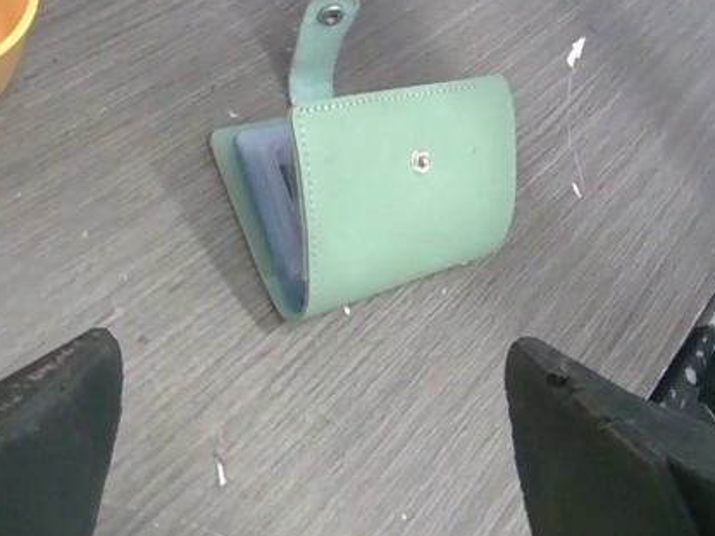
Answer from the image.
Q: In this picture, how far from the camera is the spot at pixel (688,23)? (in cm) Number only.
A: 49.8
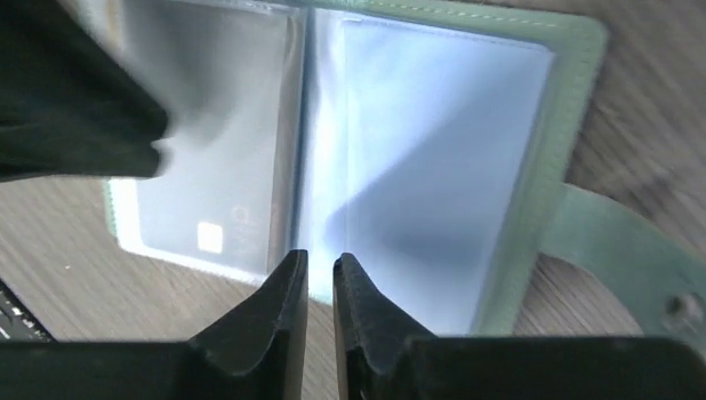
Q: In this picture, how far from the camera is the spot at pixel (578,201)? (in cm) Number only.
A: 13.6
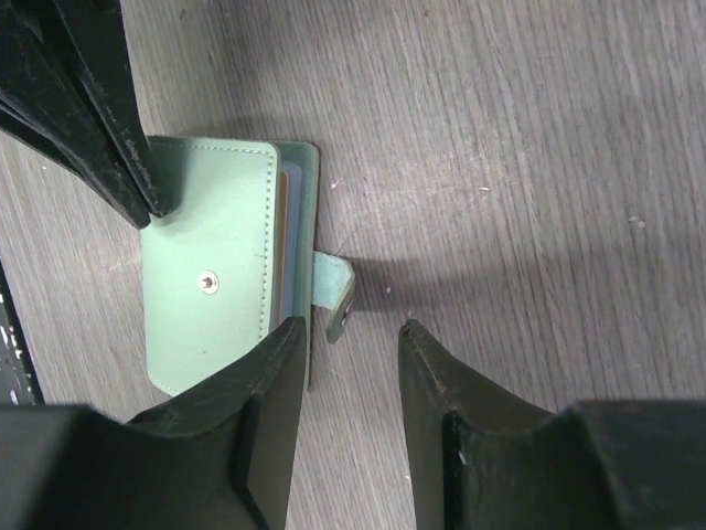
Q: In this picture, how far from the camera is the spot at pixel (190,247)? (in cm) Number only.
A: 18.0
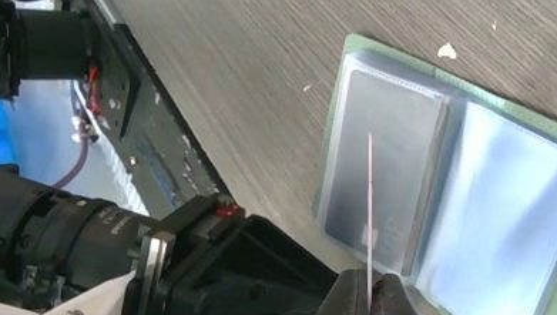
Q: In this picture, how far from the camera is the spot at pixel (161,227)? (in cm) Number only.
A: 26.9
